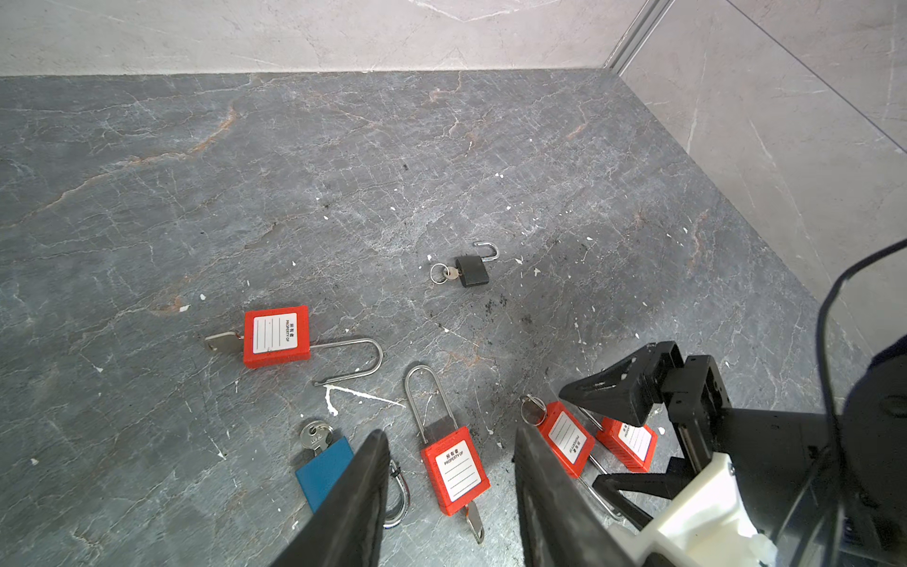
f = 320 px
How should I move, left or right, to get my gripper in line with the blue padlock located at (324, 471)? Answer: Left.
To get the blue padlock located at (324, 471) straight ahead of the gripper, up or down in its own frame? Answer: Down.
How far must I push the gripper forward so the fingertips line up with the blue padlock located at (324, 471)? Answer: 8.0 centimetres.
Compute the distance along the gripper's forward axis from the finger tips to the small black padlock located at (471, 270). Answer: 24.5 centimetres.
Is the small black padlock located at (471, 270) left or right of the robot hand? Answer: Right.
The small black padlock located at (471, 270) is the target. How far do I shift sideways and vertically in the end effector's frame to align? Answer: Right 2.4 centimetres; down 6.7 centimetres.
